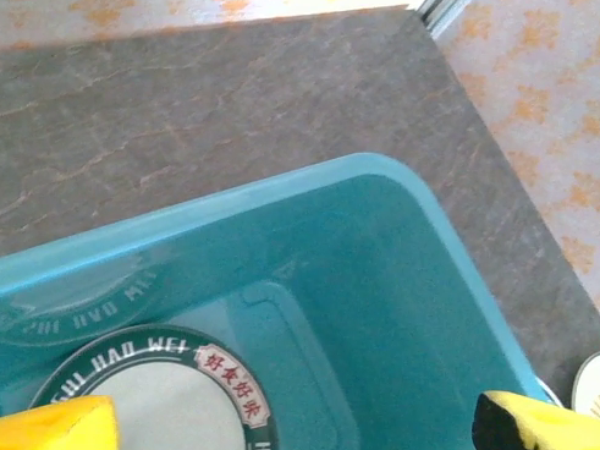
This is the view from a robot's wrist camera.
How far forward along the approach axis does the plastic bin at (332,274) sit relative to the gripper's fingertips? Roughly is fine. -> Still 25 cm.
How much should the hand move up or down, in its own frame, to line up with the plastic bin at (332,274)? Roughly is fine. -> It's 11 cm down in the gripper's frame.
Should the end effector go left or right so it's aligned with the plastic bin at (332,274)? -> It's right for the plastic bin at (332,274).
